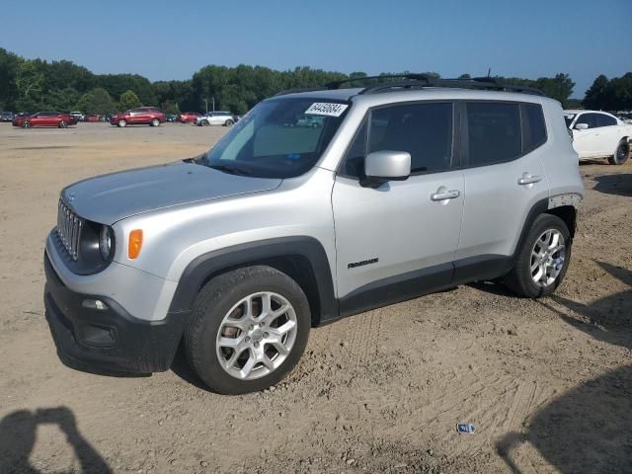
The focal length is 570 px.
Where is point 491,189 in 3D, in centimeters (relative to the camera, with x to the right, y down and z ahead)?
(141, -38, 455)

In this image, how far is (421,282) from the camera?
4262mm

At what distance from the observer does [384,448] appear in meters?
3.05

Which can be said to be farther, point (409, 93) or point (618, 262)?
point (618, 262)

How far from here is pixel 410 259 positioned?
13.6 feet

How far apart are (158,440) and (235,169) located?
1.90 m

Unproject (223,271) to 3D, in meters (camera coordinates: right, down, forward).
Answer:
(-0.56, 0.20, 3.41)

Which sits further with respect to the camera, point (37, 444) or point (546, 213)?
point (546, 213)

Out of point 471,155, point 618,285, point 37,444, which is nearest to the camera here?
point 37,444

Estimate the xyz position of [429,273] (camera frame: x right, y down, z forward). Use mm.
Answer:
(856, 273, 4293)

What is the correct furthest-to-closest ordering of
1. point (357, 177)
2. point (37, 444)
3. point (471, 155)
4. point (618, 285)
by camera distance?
point (618, 285) → point (471, 155) → point (357, 177) → point (37, 444)

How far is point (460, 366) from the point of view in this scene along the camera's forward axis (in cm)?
396

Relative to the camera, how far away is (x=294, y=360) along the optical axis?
12.1 feet

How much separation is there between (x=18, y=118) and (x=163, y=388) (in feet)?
173

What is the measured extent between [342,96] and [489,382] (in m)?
2.24

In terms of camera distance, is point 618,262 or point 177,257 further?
point 618,262

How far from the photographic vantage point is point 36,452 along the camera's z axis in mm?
2947

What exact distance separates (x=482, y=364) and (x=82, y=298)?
2669 millimetres

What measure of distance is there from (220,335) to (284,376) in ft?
1.97

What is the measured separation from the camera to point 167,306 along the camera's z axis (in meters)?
3.13

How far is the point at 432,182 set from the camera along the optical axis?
4191 millimetres

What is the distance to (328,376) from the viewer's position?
3816 mm

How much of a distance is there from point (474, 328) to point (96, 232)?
9.79ft
